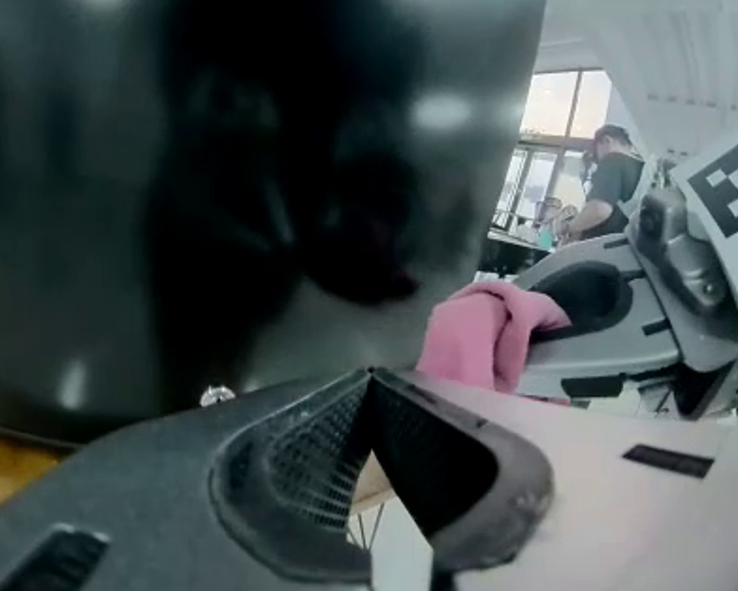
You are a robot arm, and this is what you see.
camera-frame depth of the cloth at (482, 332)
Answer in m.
0.12 metres
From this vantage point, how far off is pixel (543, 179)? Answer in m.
5.37 metres
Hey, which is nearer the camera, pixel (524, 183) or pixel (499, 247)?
Pixel (499, 247)
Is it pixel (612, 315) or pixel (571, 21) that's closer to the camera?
Pixel (612, 315)
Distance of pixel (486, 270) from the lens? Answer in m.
1.20 metres
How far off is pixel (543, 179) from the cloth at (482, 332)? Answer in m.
6.95 metres
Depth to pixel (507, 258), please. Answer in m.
1.23 metres
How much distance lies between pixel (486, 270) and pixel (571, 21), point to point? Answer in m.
2.29 metres
